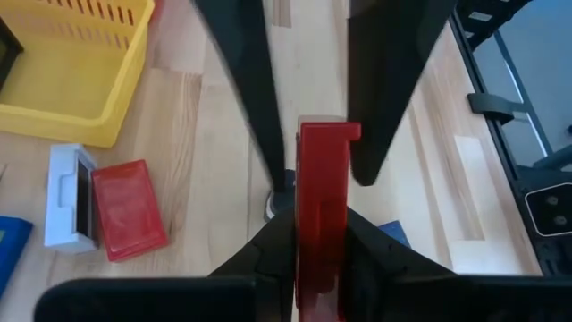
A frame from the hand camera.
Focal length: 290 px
please estimate depth for the spot at pixel [407, 121]
A. 12.0 in
B. 8.4 in

A.

What's the depth of the spot at pixel [488, 47] in this frame?
A. 159.3 in
B. 75.3 in

B.

Is the spot at pixel [80, 181] in excess of 3.9 in from the lens?
A. No
B. Yes

B.

Distance from camera: which is greater, the spot at pixel [353, 115] or the spot at pixel [51, 236]?
A. the spot at pixel [353, 115]
B. the spot at pixel [51, 236]

B.

Tell me the distance from the camera to the spot at pixel [502, 194].
A. 20.0 in
B. 6.8 in
C. 11.7 in

C.

Give me the depth of the spot at pixel [374, 229].
A. 5.5 in
B. 9.3 in
C. 1.9 in
D. 3.2 in

D.

What distance is there between the spot at pixel [407, 121] and the spot at pixel [502, 194]?
A. 7.0 in
B. 4.8 in
C. 2.3 in
D. 3.3 in

B.

Could you tell me how far apart the spot at pixel [80, 181] and the spot at pixel [374, 229] really are?
A. 14.7 in
B. 7.1 in
C. 30.4 in
D. 62.9 in

B.

